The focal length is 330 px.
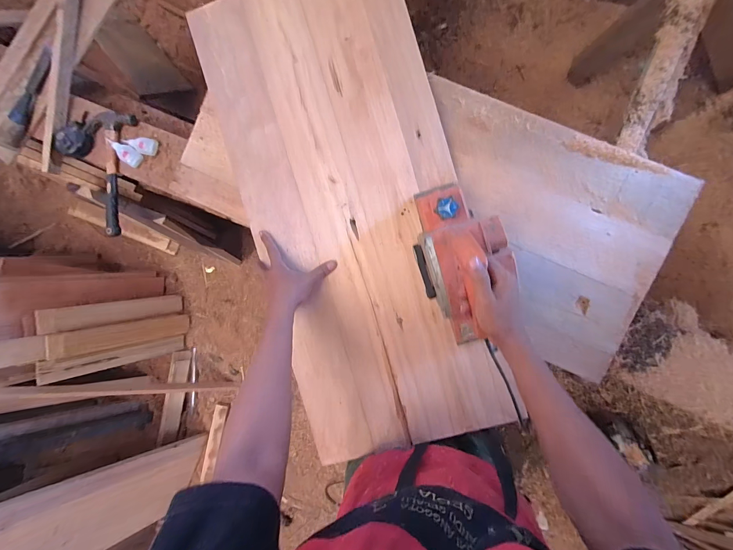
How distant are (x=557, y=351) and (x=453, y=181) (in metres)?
0.367

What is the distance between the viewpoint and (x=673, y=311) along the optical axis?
26.97 inches

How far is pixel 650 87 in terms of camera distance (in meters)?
0.620

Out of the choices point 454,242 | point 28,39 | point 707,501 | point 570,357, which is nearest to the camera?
point 454,242

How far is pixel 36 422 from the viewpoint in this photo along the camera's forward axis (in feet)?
4.495

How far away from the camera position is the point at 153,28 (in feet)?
4.353

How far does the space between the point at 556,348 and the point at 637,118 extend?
460 mm

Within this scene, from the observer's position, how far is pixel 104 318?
1.423 metres

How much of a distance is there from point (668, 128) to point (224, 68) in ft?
3.990

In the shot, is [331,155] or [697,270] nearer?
[331,155]

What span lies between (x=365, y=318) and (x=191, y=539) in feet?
1.326

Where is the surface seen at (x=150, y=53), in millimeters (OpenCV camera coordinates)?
(-833, -856, 1278)

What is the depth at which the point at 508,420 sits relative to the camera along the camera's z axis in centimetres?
61.3

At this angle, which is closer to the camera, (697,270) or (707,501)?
(697,270)

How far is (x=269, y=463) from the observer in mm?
385

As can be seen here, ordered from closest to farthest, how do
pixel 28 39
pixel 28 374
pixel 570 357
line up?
pixel 570 357 < pixel 28 39 < pixel 28 374

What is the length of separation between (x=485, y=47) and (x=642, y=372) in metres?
1.172

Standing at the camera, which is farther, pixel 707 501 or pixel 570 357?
pixel 707 501

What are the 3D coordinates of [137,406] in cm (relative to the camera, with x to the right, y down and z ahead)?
(-108.9, 62.7, 157.7)

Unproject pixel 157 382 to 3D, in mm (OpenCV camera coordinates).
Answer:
(-1010, 518, 1601)

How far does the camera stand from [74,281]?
1.278 m

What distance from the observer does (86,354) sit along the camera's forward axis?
124.6cm

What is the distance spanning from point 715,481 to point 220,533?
202.9 centimetres
